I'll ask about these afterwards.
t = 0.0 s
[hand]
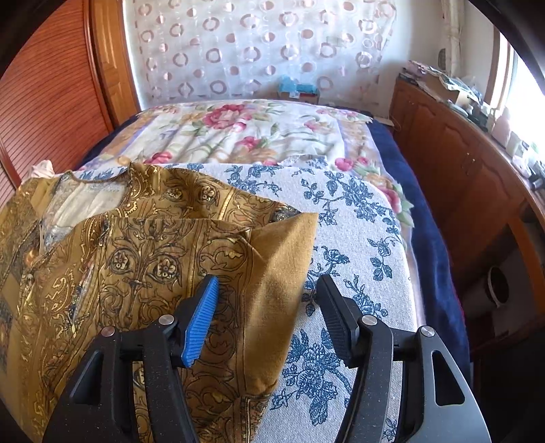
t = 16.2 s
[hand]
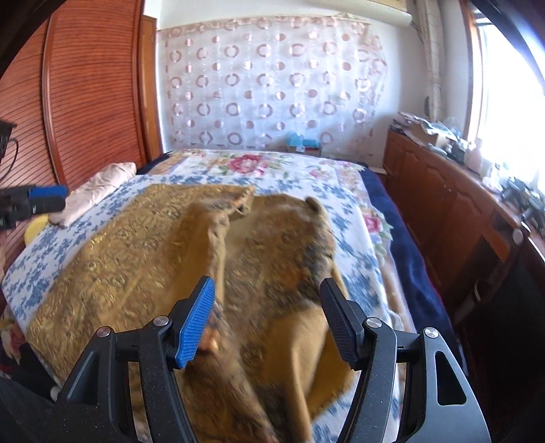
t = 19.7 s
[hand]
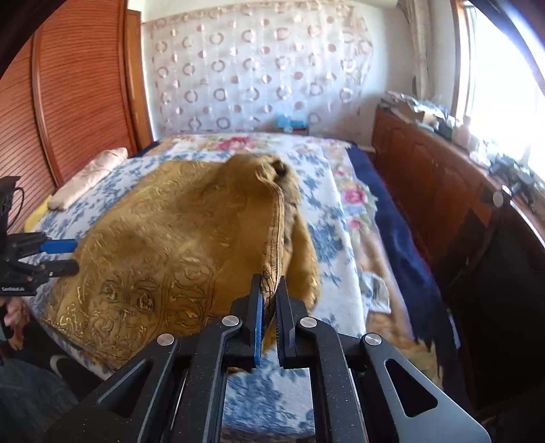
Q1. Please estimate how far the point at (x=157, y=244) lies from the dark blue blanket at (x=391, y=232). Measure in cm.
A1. 68.5 cm

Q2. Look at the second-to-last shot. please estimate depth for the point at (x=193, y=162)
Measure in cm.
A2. 124.0 cm

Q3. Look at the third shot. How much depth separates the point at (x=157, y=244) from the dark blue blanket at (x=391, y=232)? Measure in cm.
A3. 43.4 cm

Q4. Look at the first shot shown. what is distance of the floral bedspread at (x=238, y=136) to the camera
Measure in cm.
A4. 76.7 cm

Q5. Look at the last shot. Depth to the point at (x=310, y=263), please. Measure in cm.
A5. 19.1 cm

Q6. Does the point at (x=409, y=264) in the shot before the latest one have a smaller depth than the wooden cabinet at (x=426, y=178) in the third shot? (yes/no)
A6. yes

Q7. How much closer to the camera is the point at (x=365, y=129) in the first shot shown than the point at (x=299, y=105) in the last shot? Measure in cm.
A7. 93.2 cm

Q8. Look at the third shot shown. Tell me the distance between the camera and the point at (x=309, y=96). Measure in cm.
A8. 171.5 cm

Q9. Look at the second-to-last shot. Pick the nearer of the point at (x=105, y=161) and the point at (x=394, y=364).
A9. the point at (x=394, y=364)

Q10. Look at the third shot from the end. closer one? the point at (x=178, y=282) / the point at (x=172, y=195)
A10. the point at (x=178, y=282)

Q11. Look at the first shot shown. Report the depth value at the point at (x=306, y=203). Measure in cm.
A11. 16.5 cm

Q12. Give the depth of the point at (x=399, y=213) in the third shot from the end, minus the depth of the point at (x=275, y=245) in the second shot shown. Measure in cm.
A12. 27.2 cm

